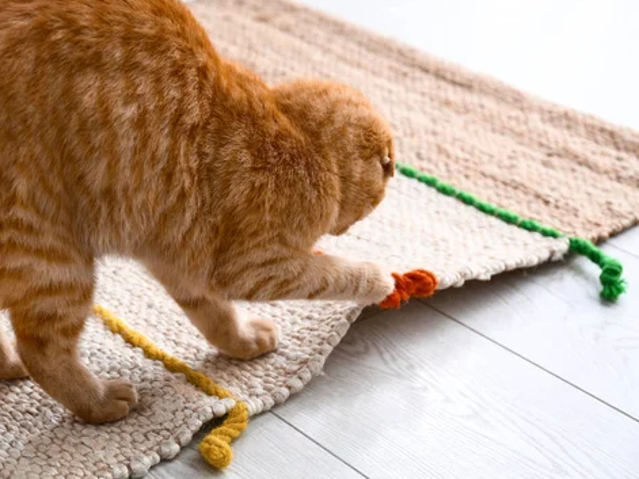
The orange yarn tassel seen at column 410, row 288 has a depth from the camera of 125.0 centimetres.
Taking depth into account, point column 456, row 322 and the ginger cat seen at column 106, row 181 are 38.5 centimetres apart.
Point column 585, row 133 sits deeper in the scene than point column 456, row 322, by 31.2 centimetres.
